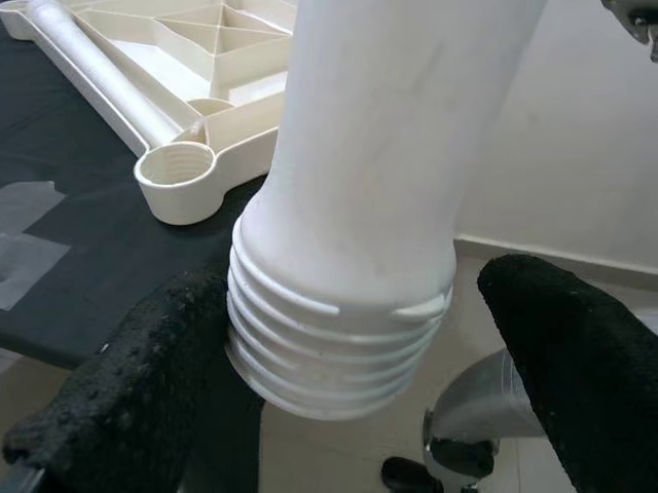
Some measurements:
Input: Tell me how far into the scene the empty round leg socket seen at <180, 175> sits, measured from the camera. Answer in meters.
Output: 0.304
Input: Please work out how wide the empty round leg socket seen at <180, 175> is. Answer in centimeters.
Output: 5.3
